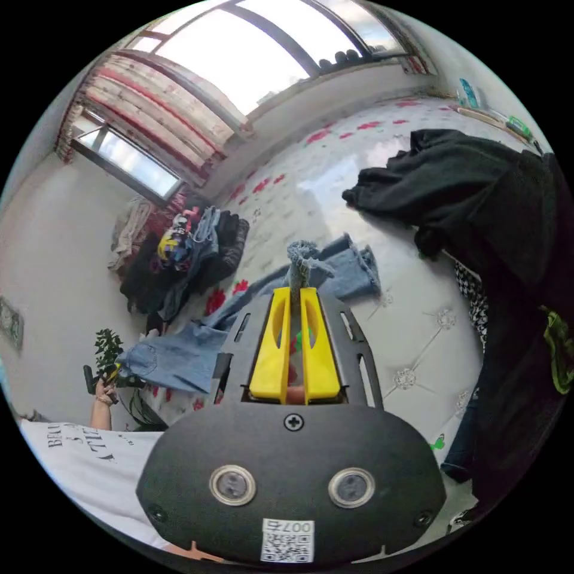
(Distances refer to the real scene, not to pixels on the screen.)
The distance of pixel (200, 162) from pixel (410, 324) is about 1.973 m.
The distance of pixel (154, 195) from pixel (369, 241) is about 1.891 m.
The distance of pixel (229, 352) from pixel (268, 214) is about 0.767 m.
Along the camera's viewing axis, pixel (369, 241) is 0.378 m out.
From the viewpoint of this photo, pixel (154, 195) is 1.173 m away.
